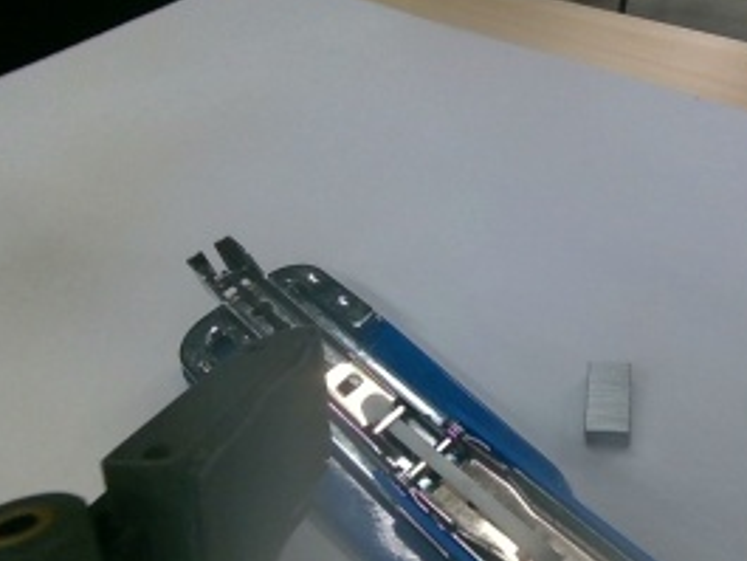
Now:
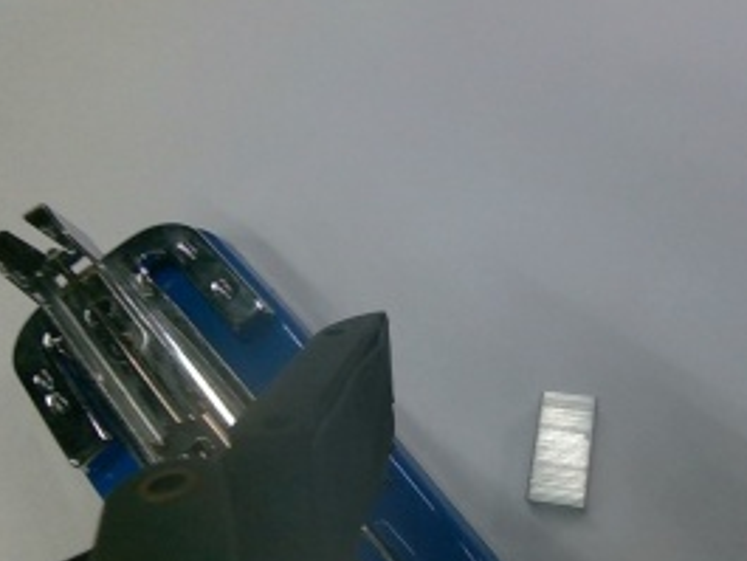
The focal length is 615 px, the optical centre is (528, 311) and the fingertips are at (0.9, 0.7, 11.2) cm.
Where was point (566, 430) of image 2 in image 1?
[610, 384]
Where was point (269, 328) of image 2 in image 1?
[381, 326]
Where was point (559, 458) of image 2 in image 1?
[606, 402]
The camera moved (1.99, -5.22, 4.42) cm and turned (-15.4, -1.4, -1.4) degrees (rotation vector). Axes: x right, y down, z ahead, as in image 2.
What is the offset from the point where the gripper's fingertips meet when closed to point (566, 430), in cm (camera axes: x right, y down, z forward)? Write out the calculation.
In image 1: (610, 384)
Lens distortion: small
Without the rotation = (610, 384) rotated by (15.4, 1.4, 1.4) degrees = (626, 220)
Disparity in y = 220 - 430 = -210 px
Pixels from centre = 220 - 311 = -91 px
Depth = (focal length * move down - pixels from centre * move ahead) / disparity = (615 * (-5.22) - (-91) * 4.42) / (-210) = (-3210.3 - (-402.22)) / (-210) = -2808.08 / (-210) = 13.4 cm
Right of the camera = (x - centre x) * depth / focal length = (566 - 528) * 13.4 / 615 = 0.8 cm
Down from the camera = (y - centre y) * depth / focal length = (430 - 311) * 13.4 / 615 = 2.6 cm
From the fingertips = (right, down, depth) - fingertips = (0.8, 2.6, 13.4) - (0.9, 0.7, 11.2) = (-0.1, 1.9, 2.2) cm
Would the fingertips close on that exact spot? no
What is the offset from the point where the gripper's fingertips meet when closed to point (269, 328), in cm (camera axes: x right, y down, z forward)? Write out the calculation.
In image 1: (381, 326)
Lens distortion: small
Without the rotation = (381, 326) rotated by (15.4, 1.4, 1.4) degrees = (394, 154)
Disparity in y = 154 - 328 = -174 px
Pixels from centre = 154 - 311 = -157 px
Depth = (focal length * move down - pixels from centre * move ahead) / disparity = (615 * (-5.22) - (-157) * 4.42) / (-174) = (-3210.3 - (-693.94)) / (-174) = -2516.36 / (-174) = 14.5 cm
Right of the camera = (x - centre x) * depth / focal length = (269 - 528) * 14.5 / 615 = -6.1 cm
Down from the camera = (y - centre y) * depth / focal length = (328 - 311) * 14.5 / 615 = 0.4 cm
From the fingertips = (right, down, depth) - fingertips = (-6.1, 0.4, 14.5) - (0.9, 0.7, 11.2) = (-7.0, -0.3, 3.3) cm
Would the fingertips close on that exact spot? no
